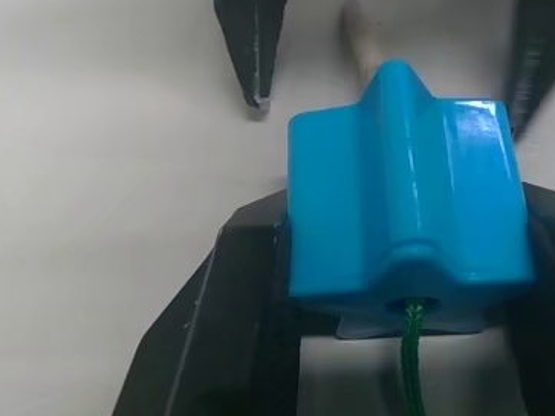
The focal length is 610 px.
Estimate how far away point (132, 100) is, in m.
0.118
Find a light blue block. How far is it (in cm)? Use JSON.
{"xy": [405, 204], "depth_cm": 7.0}
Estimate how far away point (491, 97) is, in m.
0.113
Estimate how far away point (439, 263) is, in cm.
6.9
